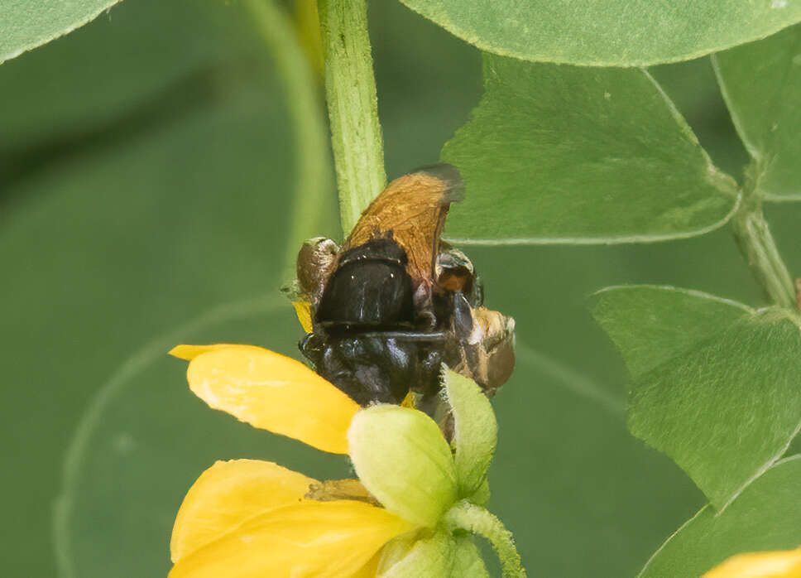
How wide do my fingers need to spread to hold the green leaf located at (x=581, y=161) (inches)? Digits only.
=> 0.5
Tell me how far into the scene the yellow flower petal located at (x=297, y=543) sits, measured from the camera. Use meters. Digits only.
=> 0.079
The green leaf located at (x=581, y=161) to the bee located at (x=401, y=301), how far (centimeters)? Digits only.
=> 2.2
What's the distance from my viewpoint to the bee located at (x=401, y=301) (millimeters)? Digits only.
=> 84
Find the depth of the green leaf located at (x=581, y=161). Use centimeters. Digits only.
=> 9.9
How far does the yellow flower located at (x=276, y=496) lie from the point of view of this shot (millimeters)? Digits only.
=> 83
